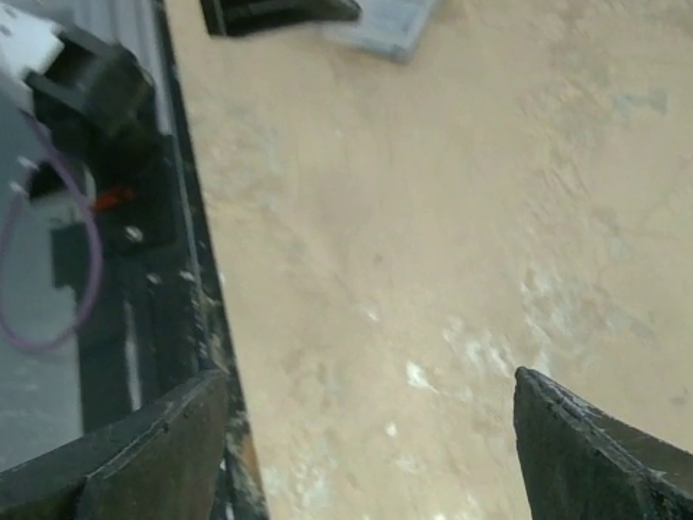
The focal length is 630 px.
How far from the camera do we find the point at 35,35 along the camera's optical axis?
50.8cm

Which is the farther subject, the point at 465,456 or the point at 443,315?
the point at 443,315

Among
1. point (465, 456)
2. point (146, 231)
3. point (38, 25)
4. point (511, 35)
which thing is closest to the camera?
point (465, 456)

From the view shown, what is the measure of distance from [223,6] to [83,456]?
29.9 centimetres

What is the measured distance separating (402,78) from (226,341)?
1.056 ft

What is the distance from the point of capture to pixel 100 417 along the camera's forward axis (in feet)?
1.72

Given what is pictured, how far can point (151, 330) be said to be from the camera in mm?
557

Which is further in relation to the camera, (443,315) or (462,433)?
(443,315)

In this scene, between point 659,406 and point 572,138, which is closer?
point 659,406

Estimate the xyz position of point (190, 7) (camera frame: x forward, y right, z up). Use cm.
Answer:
(73.3, -17.8, 28.8)

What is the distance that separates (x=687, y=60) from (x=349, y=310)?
1.426 ft

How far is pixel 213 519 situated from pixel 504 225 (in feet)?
1.14

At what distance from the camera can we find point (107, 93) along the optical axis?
520 mm

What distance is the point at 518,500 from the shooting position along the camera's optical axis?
0.46m

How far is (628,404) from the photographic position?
48.1 cm

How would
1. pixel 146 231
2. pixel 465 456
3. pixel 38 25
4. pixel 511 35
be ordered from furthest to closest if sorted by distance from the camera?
pixel 511 35 > pixel 146 231 > pixel 38 25 > pixel 465 456

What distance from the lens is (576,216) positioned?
1.837 feet

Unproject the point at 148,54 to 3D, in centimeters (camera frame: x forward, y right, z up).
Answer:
(70.0, -21.5, 22.4)

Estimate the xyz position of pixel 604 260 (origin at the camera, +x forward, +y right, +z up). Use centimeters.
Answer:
(53.8, 22.6, 0.0)

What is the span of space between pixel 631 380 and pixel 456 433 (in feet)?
0.48

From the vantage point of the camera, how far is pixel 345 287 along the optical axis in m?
0.55

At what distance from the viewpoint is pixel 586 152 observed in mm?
590

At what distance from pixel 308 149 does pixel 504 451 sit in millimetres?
335
